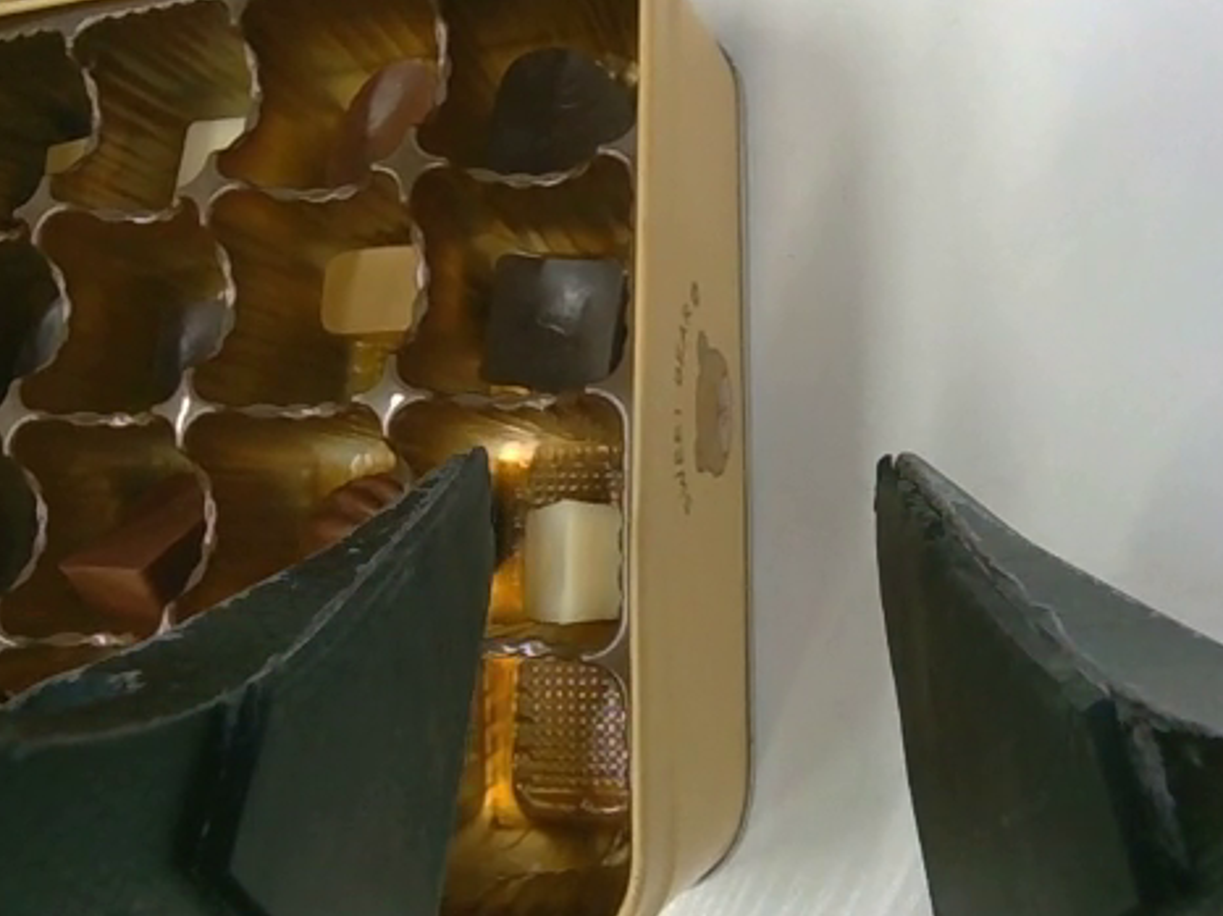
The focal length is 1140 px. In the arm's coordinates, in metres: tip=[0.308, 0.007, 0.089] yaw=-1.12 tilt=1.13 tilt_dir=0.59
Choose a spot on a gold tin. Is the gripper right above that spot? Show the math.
Gold tin: at (122, 211)
Where the gripper would land: (803, 519)
Gap right in the picture ≈ -0.140 m
Gap up in the picture ≈ 0.067 m
Picture right, in the arm's axes = (cos(yaw), sin(yaw)) = (cos(-1.12), sin(-1.12)) = (0.436, -0.900)
Picture up, in the arm's axes = (-sin(yaw), cos(yaw)) = (0.900, 0.436)
Move = gap right * picture right + gap up * picture up = -0.140 * (0.436, -0.900) + 0.067 * (0.900, 0.436) = (-0.001, 0.155) m
Goal = tip + move = (0.308, 0.007) + (-0.001, 0.155) = (0.307, 0.162) m
Distance to move = sqrt((-0.001)^2 + 0.155^2) = 0.155 m
Lined up (within 0.02 m)? 0.155 >= 0.02, so no
